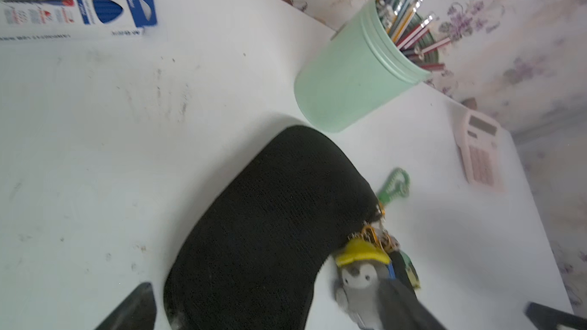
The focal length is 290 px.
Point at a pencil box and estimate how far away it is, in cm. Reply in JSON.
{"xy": [283, 216], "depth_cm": 30.1}
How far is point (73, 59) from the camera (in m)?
0.287
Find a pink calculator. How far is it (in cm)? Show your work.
Pixel: (477, 131)
Edges: (476, 111), (480, 185)
Size in the image = √((480 − 476)² + (185 − 111)²) = 74 px
True size ≈ 14.7 cm
Distance from the camera = focal length × true size ÷ size in the image = 290 × 14.7 ÷ 74 = 57.6 cm
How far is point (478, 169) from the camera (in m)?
0.561
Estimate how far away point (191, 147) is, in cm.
31.3
